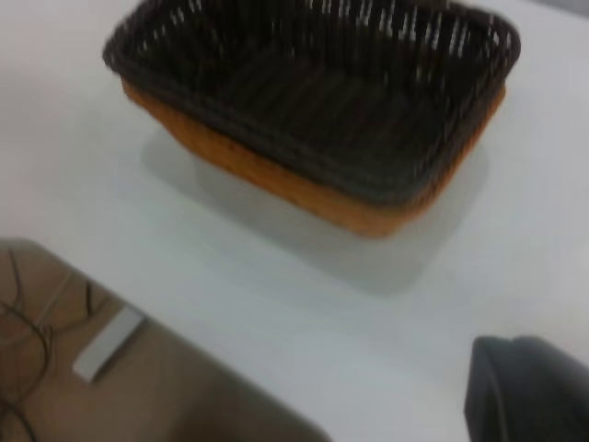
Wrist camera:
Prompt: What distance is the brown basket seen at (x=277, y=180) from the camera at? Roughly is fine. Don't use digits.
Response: four hundred fifty-five millimetres

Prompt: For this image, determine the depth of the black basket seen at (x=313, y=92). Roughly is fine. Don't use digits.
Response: five hundred seventy-nine millimetres

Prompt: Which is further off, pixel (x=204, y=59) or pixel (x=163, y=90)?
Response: pixel (x=204, y=59)

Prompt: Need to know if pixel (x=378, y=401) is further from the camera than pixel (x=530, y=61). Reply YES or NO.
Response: NO

